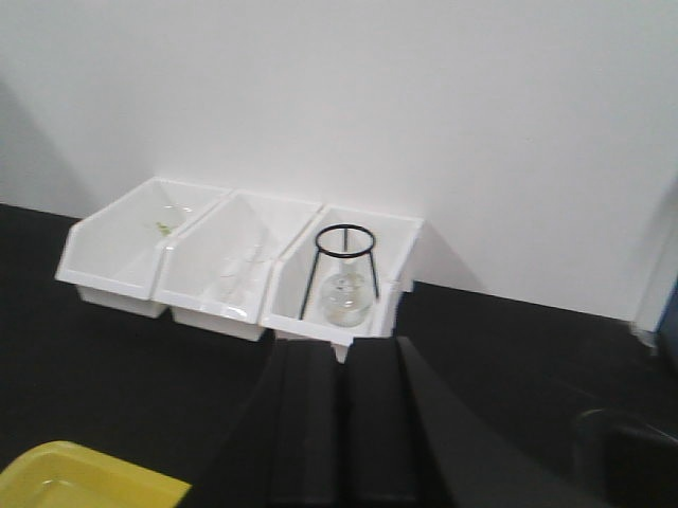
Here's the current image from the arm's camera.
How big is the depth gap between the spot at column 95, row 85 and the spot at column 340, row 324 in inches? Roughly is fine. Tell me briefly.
5 in more distance.
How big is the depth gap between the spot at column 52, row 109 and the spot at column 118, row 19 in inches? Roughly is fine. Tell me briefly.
5 in more distance.
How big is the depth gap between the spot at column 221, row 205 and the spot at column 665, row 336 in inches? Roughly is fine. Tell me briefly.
5 in more distance.
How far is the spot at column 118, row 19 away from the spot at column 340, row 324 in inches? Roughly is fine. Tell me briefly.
Roughly 22 in.
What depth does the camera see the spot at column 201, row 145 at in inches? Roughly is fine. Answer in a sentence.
It's about 33 in away.
